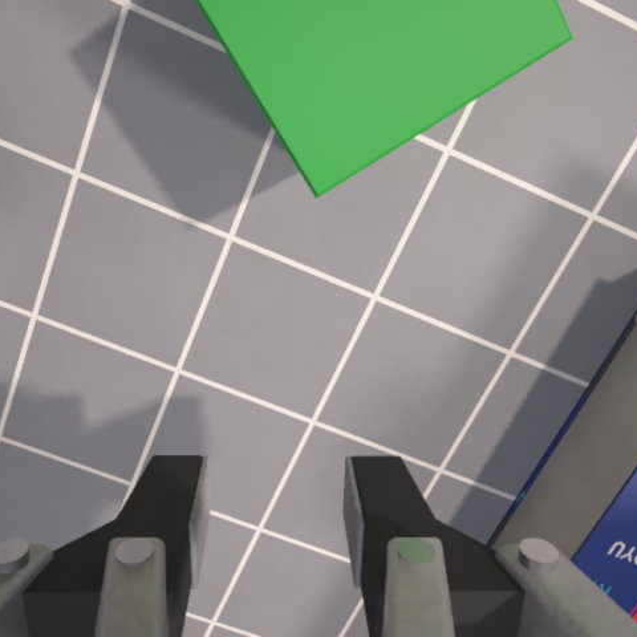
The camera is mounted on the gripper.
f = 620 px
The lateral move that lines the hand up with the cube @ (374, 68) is 16 mm to the right.
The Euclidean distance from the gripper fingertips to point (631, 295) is 114 mm.
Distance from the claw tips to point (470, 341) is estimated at 85 mm.
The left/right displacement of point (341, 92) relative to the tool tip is 11 mm to the right.
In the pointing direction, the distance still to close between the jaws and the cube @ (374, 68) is 19 mm.
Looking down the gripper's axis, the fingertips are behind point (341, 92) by 19 mm.
